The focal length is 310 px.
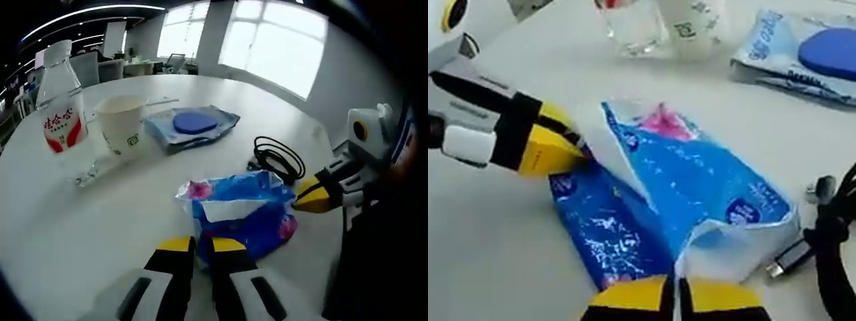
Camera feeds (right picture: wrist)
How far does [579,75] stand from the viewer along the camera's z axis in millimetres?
350

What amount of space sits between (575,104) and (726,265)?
0.23 meters

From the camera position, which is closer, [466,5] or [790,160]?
[466,5]

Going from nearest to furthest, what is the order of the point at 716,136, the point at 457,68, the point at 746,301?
the point at 746,301, the point at 457,68, the point at 716,136

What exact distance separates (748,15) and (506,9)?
82.15 inches

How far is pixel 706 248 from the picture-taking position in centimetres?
12.8

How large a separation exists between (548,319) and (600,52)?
317 millimetres

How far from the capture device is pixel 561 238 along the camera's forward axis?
0.20 m

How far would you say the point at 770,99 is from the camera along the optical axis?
0.23 metres

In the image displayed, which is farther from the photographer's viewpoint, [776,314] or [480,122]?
[480,122]

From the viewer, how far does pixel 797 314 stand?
0.13 m

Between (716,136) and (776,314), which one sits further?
(716,136)

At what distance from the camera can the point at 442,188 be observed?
0.948 feet

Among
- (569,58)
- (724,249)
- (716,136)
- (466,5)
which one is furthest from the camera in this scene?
(569,58)

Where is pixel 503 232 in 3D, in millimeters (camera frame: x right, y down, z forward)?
(-109, 57, 222)

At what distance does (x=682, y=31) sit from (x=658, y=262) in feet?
0.70

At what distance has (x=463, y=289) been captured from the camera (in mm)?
194

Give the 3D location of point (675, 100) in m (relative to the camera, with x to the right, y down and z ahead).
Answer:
(0.029, -0.052, 0.265)

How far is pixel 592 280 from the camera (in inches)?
6.59

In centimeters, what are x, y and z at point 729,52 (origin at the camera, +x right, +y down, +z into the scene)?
(8.9, -11.1, 29.6)

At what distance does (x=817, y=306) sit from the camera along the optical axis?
12.5cm

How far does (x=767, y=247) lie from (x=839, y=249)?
0.04 metres

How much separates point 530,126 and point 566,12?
1.574 feet
